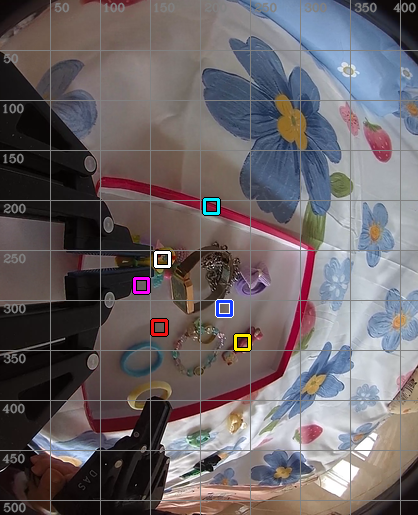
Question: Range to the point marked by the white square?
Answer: 128mm

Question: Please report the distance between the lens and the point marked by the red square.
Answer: 170mm

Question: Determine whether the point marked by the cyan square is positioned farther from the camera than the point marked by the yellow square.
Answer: no

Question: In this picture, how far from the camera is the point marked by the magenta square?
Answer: 156mm

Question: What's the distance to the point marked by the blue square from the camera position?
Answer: 209mm

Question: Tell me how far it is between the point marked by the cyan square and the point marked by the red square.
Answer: 113mm

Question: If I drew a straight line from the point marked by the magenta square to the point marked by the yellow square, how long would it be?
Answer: 143mm

